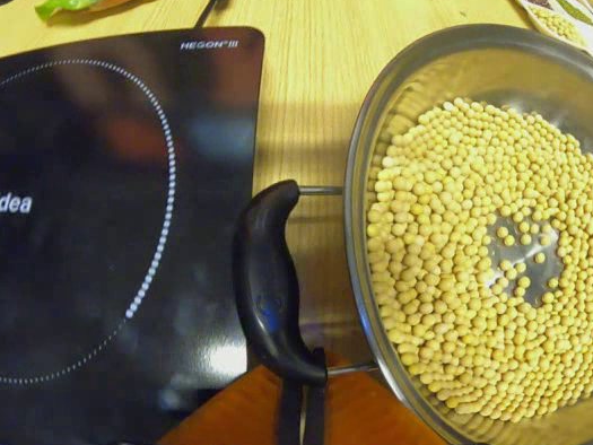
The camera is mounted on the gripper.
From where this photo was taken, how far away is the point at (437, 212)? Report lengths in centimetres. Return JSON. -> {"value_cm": 18.5}
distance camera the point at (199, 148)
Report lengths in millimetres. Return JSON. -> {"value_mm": 159}
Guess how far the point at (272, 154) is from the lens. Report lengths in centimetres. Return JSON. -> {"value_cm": 20.5}
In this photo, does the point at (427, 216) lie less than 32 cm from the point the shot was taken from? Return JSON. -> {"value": true}
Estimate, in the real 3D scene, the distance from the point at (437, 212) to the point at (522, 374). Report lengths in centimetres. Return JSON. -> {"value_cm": 12.1}
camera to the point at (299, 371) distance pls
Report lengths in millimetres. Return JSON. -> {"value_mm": 109}
